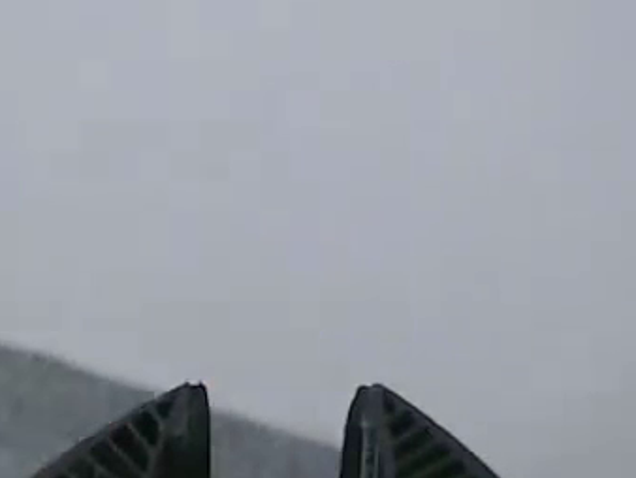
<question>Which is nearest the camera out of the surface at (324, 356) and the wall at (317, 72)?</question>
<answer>the wall at (317, 72)</answer>
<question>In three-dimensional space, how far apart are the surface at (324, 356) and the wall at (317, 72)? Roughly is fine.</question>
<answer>16 centimetres</answer>
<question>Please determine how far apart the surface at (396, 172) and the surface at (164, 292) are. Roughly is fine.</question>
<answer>15 centimetres</answer>
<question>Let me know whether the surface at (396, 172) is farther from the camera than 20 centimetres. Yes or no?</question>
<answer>yes</answer>
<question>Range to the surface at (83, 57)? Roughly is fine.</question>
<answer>41 centimetres</answer>
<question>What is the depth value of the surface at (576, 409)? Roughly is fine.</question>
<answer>43 centimetres</answer>
